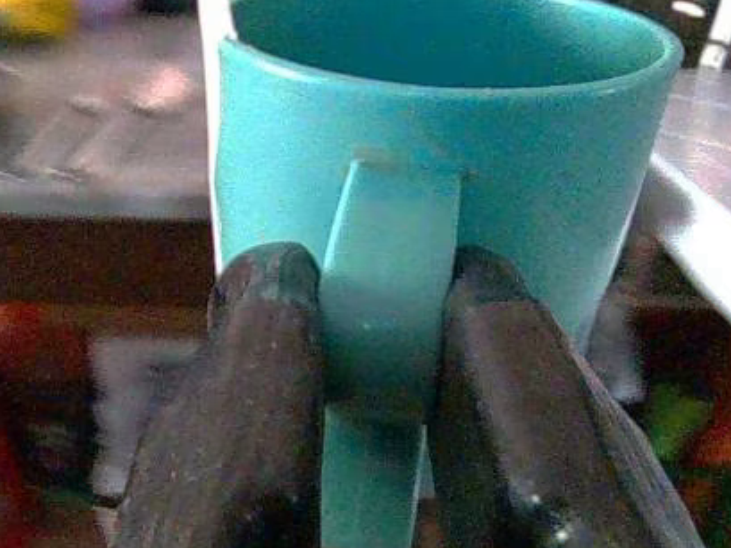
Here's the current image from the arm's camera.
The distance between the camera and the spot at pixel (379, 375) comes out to 8 centimetres.
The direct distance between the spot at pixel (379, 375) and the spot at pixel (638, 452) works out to 3 centimetres.
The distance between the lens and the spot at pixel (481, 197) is 10 centimetres.
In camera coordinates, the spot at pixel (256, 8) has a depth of 15 centimetres.
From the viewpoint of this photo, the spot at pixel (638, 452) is 7 centimetres away.
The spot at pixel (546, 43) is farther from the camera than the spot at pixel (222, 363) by 10 centimetres.
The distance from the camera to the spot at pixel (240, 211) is 12 centimetres.
